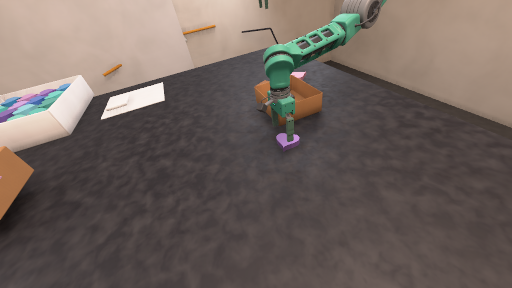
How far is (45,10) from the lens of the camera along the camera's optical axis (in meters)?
1.682

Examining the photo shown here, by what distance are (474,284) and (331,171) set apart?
36.9 cm

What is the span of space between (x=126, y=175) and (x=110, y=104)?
774mm

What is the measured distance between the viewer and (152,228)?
606 mm

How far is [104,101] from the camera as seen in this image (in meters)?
1.458

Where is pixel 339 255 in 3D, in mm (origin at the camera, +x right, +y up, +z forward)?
(192, -256, 474)

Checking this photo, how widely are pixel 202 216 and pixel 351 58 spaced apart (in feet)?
10.134

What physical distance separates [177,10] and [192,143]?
205.3cm

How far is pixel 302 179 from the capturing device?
0.658 m

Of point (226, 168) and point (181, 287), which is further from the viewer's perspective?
point (226, 168)

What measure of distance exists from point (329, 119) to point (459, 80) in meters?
1.842

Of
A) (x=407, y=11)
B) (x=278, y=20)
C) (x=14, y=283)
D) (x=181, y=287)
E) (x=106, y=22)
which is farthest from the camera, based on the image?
(x=278, y=20)

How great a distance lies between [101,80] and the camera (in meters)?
2.082

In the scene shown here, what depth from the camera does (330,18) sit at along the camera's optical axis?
9.636 ft

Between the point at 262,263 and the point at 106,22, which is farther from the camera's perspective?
the point at 106,22

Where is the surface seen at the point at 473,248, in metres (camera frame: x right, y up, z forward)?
(0.468, -0.225, 0.444)

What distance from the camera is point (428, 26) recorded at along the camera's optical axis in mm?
1916

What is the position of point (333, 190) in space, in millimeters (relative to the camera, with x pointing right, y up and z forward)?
(229, -137, 609)

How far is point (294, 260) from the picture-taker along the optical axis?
0.481m

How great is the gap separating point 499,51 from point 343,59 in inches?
66.52

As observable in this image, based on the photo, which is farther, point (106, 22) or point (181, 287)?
point (106, 22)

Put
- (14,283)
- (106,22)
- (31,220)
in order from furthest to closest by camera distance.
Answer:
(106,22) > (31,220) > (14,283)

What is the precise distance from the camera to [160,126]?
106.1 cm
